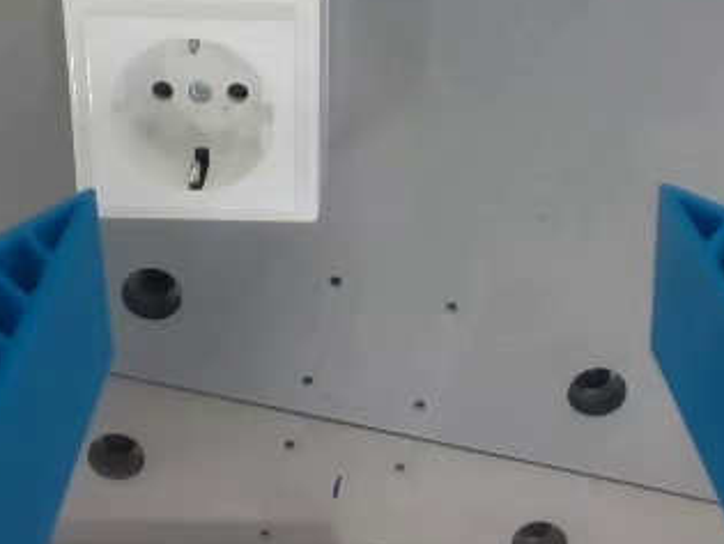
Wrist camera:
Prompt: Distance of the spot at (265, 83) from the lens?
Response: Roughly 33.4 centimeters

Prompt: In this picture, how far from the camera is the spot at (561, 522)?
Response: Roughly 45.6 centimeters

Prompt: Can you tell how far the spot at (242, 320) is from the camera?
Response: Roughly 42.0 centimeters

